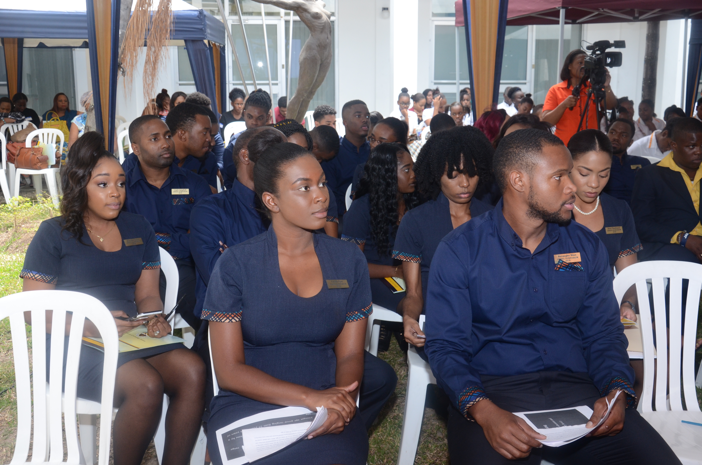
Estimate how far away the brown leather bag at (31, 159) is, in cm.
620.3
